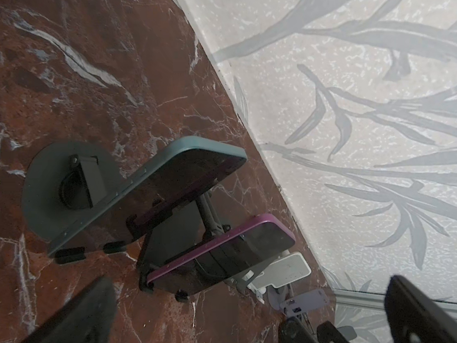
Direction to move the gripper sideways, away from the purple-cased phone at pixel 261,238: left.
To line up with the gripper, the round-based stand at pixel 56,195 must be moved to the right in this image.
